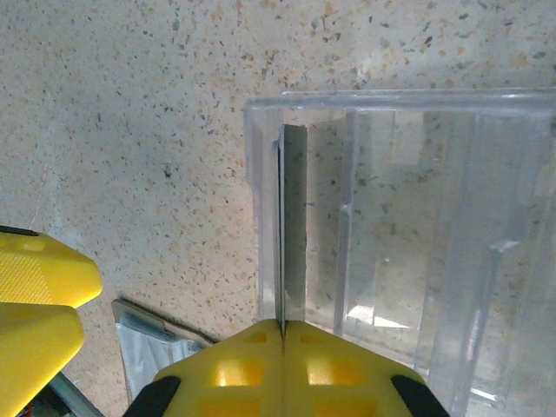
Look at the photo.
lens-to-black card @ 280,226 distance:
4 in
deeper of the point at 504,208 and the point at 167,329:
The point at 167,329
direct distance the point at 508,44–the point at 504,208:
2 in
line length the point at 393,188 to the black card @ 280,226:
2 in
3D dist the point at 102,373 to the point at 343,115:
13 in
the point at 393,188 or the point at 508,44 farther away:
The point at 393,188
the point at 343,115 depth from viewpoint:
5 in
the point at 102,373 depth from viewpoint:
12 in
